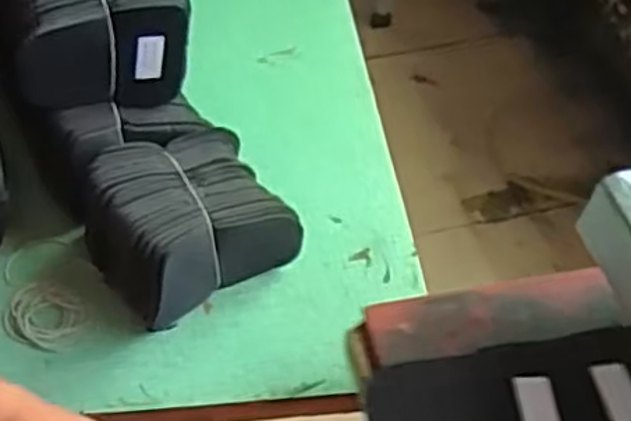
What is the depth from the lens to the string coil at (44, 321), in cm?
69.6
